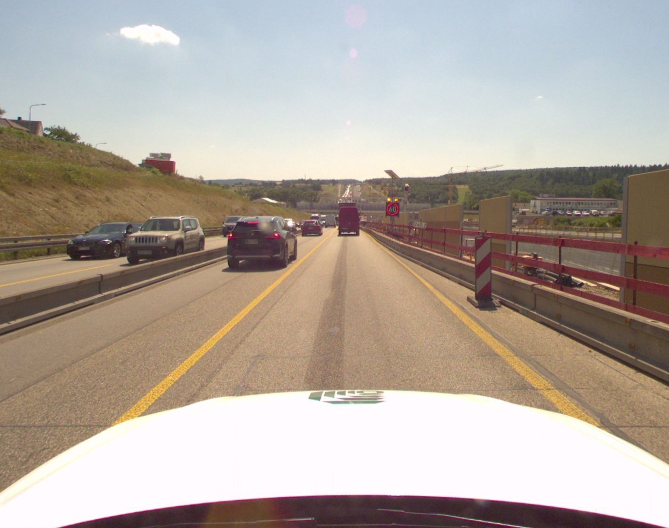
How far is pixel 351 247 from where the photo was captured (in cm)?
2459

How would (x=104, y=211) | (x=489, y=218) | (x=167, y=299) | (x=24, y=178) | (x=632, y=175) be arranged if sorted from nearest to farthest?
(x=167, y=299) < (x=632, y=175) < (x=489, y=218) < (x=24, y=178) < (x=104, y=211)

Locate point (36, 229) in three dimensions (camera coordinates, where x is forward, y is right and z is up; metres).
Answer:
(26.22, -16.91, 2.01)

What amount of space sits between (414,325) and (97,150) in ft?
245

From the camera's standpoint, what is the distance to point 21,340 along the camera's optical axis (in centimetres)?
613

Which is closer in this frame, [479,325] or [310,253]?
[479,325]

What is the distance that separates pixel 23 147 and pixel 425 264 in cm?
5324

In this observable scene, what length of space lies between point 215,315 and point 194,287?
329 centimetres

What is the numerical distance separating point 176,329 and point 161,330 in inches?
7.9

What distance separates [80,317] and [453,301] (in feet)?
20.7

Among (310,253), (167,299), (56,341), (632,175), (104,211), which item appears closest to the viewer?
(56,341)

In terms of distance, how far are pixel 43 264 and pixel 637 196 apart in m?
19.4

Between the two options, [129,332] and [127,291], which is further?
[127,291]

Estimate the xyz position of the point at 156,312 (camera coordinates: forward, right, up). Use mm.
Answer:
(7940, -3004, -780)

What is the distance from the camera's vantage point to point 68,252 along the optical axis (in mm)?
21528

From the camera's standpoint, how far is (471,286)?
388 inches

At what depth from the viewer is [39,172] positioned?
34.3m

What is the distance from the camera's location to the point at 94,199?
37737mm

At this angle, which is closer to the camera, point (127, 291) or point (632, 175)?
point (127, 291)

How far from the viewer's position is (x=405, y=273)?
41.6ft

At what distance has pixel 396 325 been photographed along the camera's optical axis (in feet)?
22.0

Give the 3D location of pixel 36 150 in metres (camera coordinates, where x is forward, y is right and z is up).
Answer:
(52.62, -34.50, 13.13)

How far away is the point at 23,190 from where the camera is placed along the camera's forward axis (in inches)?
1176
